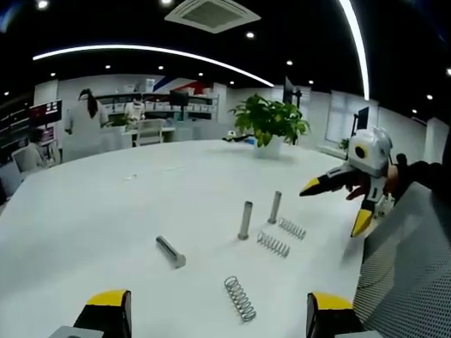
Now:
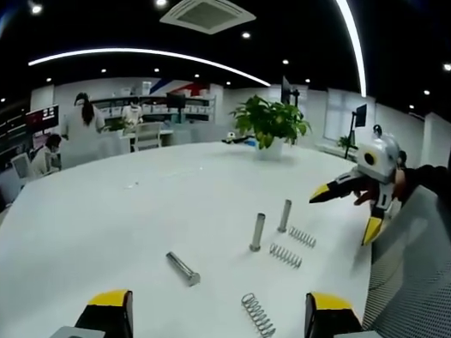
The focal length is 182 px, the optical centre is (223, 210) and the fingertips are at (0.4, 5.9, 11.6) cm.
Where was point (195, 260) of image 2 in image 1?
[183, 246]
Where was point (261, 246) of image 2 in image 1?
[248, 235]
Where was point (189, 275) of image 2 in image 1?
[175, 257]
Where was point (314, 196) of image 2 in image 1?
[304, 189]
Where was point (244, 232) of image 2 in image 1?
[234, 222]
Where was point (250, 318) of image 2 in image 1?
[232, 301]
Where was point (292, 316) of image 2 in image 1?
[277, 303]
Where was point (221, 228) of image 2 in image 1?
[212, 218]
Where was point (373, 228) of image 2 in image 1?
[363, 220]
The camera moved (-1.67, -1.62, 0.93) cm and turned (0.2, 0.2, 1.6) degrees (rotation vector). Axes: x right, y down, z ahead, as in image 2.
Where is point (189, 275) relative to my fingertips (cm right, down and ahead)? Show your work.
Match in image 1: (175, 257)
Lens distortion: too large to triangulate
Depth ≈ 20.1 cm
Right of the camera ≈ -3.9 cm
Down from the camera ≈ 7.6 cm
Offset = (right, down, depth) - fingertips = (-3.9, 7.6, 20.1) - (0.4, 5.9, 11.6) = (-4.3, 1.7, 8.5) cm
Between the fingers? no
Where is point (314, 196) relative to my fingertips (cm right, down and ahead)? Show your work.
Match in image 1: (304, 189)
Lens distortion: too large to triangulate
Depth ≈ 29.9 cm
Right of the camera ≈ 16.4 cm
Down from the camera ≈ -2.5 cm
Offset = (right, down, depth) - fingertips = (16.4, -2.5, 29.9) - (0.4, 5.9, 11.6) = (16.0, -8.4, 18.3) cm
Between the fingers? no
